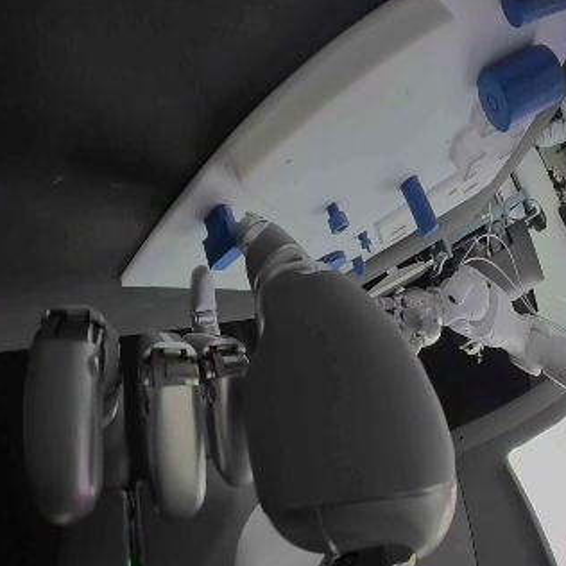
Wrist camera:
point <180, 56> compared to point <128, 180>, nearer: point <180, 56>
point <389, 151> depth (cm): 12.8
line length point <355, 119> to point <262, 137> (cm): 4.1
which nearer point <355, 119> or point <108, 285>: point <355, 119>
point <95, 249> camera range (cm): 11.4
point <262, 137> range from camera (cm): 9.6
